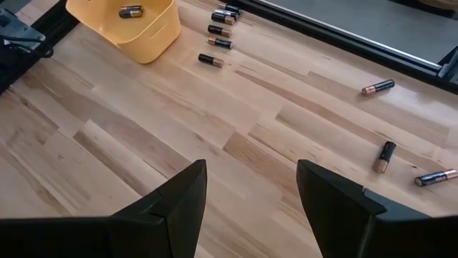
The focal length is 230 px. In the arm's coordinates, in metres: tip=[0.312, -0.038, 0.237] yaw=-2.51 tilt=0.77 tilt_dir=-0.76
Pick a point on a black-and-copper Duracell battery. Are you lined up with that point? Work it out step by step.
Black-and-copper Duracell battery: pixel (381, 164)
Spot straight below the gripper: (269, 208)
Gap right in the image ≈ 0.163 m
Gap up in the image ≈ 0.059 m
Image right, in the arm's axes = (cos(yaw), sin(yaw)) = (cos(-2.51), sin(-2.51)) = (-0.807, -0.590)
Image up, in the arm's axes = (-sin(yaw), cos(yaw)) = (0.590, -0.807)
Move = gap right × image right + gap up × image up = 0.163 × (-0.807, -0.590) + 0.059 × (0.590, -0.807) = (-0.097, -0.144) m
Goal = tip + move = (0.312, -0.038) + (-0.097, -0.144) = (0.215, -0.182) m
Distance to move = √((-0.097)² + (-0.144)²) = 0.174 m
Lined up (within 0.02 m)? 0.174 ≥ 0.02, so no
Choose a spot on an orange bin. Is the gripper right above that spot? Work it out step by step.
Orange bin: pixel (142, 35)
Spot straight below the gripper: (269, 208)
Gap right in the image ≈ -0.198 m
Gap up in the image ≈ 0.274 m
Image right, in the arm's axes = (cos(yaw), sin(yaw)) = (cos(-2.51), sin(-2.51)) = (-0.807, -0.590)
Image up, in the arm's axes = (-sin(yaw), cos(yaw)) = (0.590, -0.807)
Move = gap right × image right + gap up × image up = -0.198 × (-0.807, -0.590) + 0.274 × (0.590, -0.807) = (0.321, -0.104) m
Goal = tip + move = (0.312, -0.038) + (0.321, -0.104) = (0.633, -0.142) m
Distance to move = √(0.321² + (-0.104)²) = 0.337 m
Lined up (within 0.02 m)? 0.337 ≥ 0.02, so no
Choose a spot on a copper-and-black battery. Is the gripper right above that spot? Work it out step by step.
Copper-and-black battery: pixel (207, 59)
Spot straight below the gripper: (269, 208)
Gap right in the image ≈ -0.102 m
Gap up in the image ≈ 0.268 m
Image right, in the arm's axes = (cos(yaw), sin(yaw)) = (cos(-2.51), sin(-2.51)) = (-0.807, -0.590)
Image up, in the arm's axes = (-sin(yaw), cos(yaw)) = (0.590, -0.807)
Move = gap right × image right + gap up × image up = -0.102 × (-0.807, -0.590) + 0.268 × (0.590, -0.807) = (0.240, -0.156) m
Goal = tip + move = (0.312, -0.038) + (0.240, -0.156) = (0.552, -0.194) m
Distance to move = √(0.240² + (-0.156)²) = 0.286 m
Lined up (within 0.02 m)? 0.286 ≥ 0.02, so no
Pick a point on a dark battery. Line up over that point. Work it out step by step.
Dark battery: pixel (215, 29)
Spot straight below the gripper: (269, 208)
Gap right in the image ≈ -0.089 m
Gap up in the image ≈ 0.343 m
Image right, in the arm's axes = (cos(yaw), sin(yaw)) = (cos(-2.51), sin(-2.51)) = (-0.807, -0.590)
Image up, in the arm's axes = (-sin(yaw), cos(yaw)) = (0.590, -0.807)
Move = gap right × image right + gap up × image up = -0.089 × (-0.807, -0.590) + 0.343 × (0.590, -0.807) = (0.274, -0.224) m
Goal = tip + move = (0.312, -0.038) + (0.274, -0.224) = (0.586, -0.262) m
Distance to move = √(0.274² + (-0.224)²) = 0.354 m
Already lined up (within 0.02 m)? 0.354 ≥ 0.02, so no
